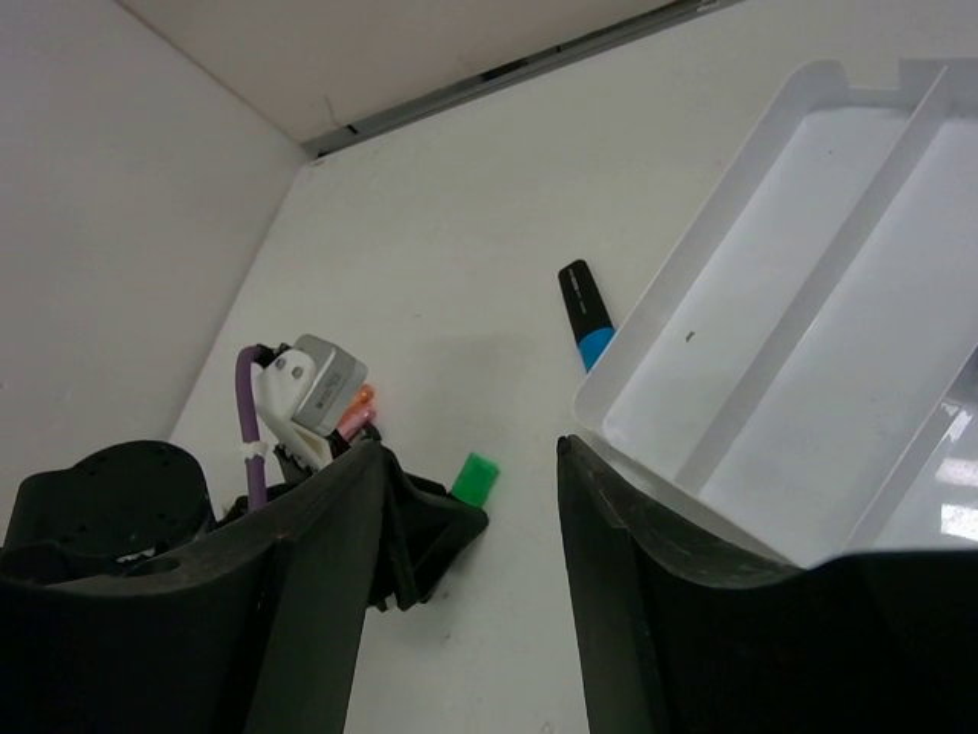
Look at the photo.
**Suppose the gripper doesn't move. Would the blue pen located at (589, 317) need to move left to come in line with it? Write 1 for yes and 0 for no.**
1

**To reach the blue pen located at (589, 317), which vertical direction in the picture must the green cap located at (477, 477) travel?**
up

